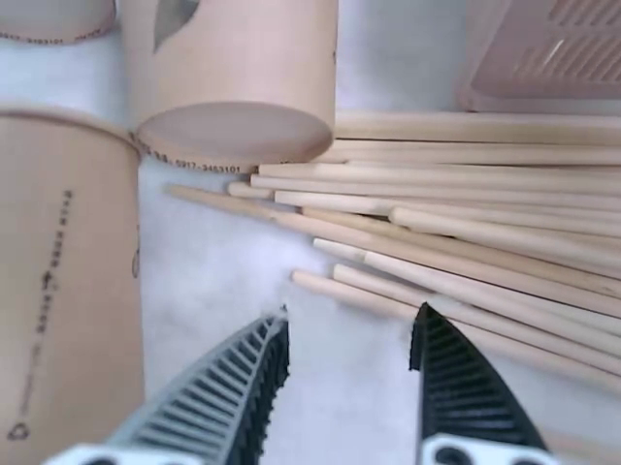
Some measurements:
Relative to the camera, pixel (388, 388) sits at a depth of 15.5 centimeters.
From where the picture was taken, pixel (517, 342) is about 15.1 centimeters away.
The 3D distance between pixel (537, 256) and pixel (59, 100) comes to 18.3 centimeters.
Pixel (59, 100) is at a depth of 17.1 centimeters.
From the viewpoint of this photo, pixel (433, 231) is 15.1 centimeters away.
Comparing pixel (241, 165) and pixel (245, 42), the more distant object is pixel (241, 165).
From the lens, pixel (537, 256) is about 14.7 centimeters away.
